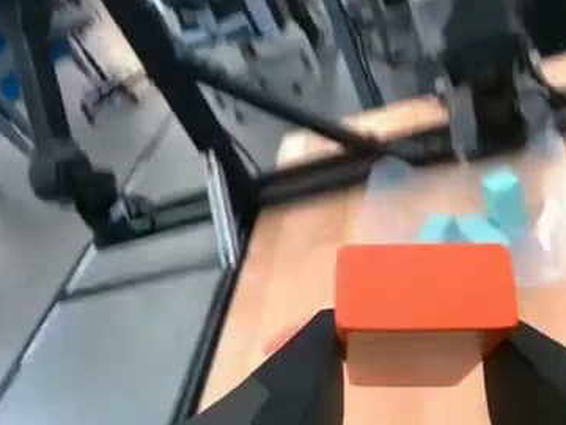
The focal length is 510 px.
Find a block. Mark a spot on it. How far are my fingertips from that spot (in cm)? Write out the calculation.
Where the fingertips would meet: at (409, 339), depth ≈ 10.9 cm
Block: at (503, 184), depth ≈ 49.4 cm
Forward = object depth − fingertip depth = 49.4 − 10.9 = 38.5 cm
Right of the fingertips ≈ 12.9 cm
Down from the fingertips ≈ -8.4 cm
Distance = √(forward² + right² + down²) = √(38.5² + 12.9² + (-8.4)²) = 41.5 cm
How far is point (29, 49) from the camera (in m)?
0.63
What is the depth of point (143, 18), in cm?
55.7
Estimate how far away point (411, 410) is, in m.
0.43
